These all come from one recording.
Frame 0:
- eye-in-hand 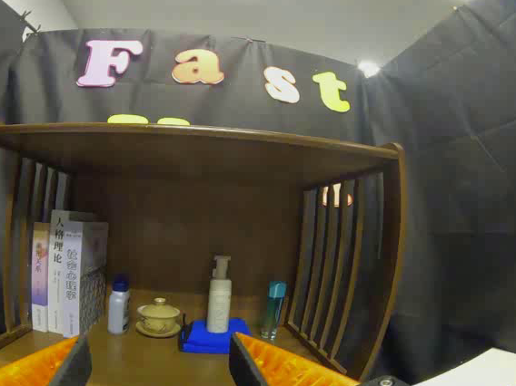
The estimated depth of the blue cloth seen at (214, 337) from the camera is 49.0 cm.
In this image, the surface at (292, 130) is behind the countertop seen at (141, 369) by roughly 85.0 cm.
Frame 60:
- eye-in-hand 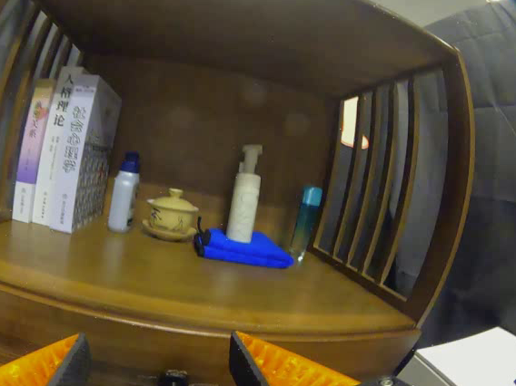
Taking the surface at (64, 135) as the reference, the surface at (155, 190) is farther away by 20.8 cm.
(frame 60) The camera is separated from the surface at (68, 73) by 32.3 cm.
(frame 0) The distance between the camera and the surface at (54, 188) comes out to 47.9 cm.
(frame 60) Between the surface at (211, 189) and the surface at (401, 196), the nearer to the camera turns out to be the surface at (401, 196).
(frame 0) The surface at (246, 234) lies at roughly 65.9 cm from the camera.
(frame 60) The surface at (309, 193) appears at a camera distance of 51.0 cm.
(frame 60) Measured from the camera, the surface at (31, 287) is 17.4 cm away.
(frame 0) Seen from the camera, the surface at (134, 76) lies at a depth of 106.5 cm.
